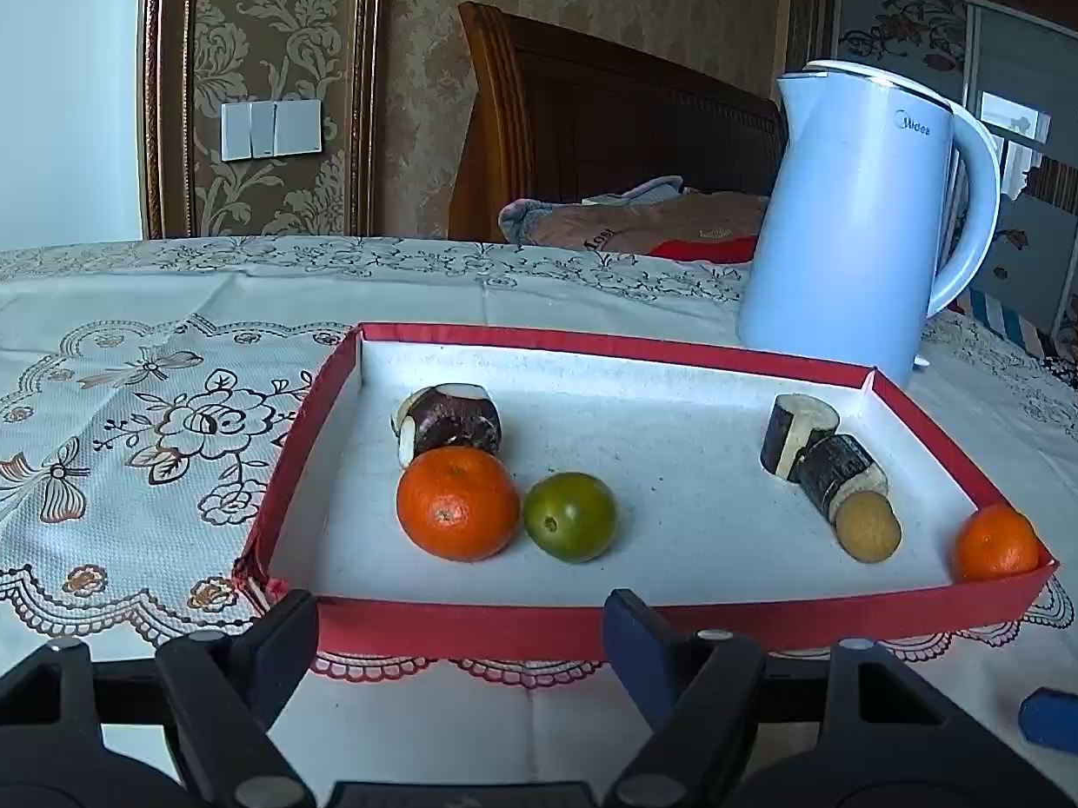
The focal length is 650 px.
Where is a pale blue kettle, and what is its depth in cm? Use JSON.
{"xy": [850, 215], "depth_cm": 36.7}
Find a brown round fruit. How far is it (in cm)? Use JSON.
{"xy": [868, 526], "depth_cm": 23.1}
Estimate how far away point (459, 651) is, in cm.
18.9
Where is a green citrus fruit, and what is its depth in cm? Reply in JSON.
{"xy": [568, 517], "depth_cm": 22.4}
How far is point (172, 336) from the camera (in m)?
0.394
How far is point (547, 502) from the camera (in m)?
0.227
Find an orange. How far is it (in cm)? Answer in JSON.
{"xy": [459, 505], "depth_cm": 22.0}
